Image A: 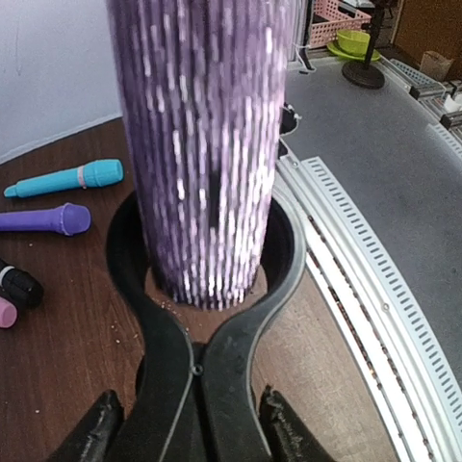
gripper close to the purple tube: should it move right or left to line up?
Left

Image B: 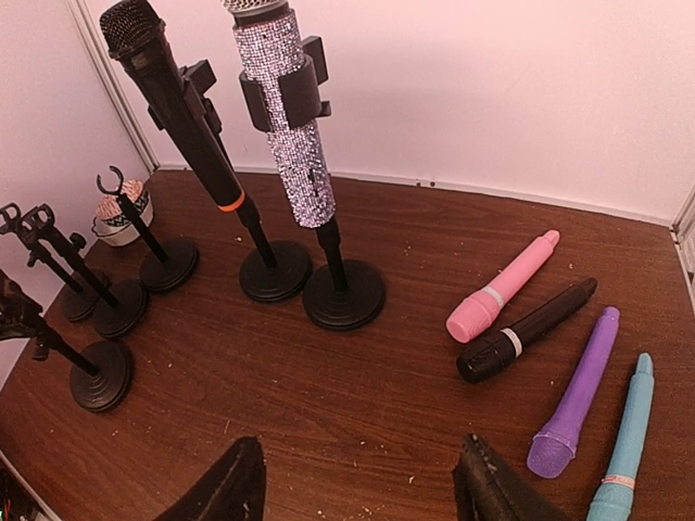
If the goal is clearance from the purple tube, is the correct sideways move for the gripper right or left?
Left

